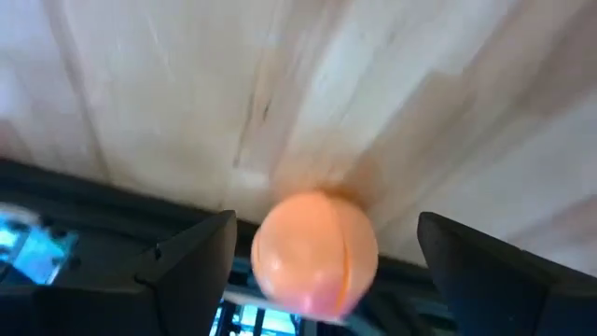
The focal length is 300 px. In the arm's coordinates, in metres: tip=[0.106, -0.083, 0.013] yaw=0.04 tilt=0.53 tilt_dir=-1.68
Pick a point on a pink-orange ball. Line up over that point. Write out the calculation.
Pink-orange ball: pixel (313, 252)
Spot straight below the gripper: (330, 170)
Gap right in the image ~ -0.005 m
Gap up in the image ~ -0.012 m
Image right, in the arm's axes = (cos(yaw), sin(yaw)) = (cos(0.04), sin(0.04)) = (0.999, 0.040)
Image up, in the arm's axes = (-sin(yaw), cos(yaw)) = (-0.040, 0.999)
Move = gap right * image right + gap up * image up = -0.005 * (0.999, 0.040) + (-0.012) * (-0.040, 0.999) = (-0.005, -0.012) m
New position = tip + move = (0.106, -0.083) + (-0.005, -0.012) = (0.101, -0.095) m
Length of the move = sqrt((-0.005)**2 + (-0.012)**2) = 0.013 m
Lined up already (within 0.02 m)? 0.013 < 0.02, so yes
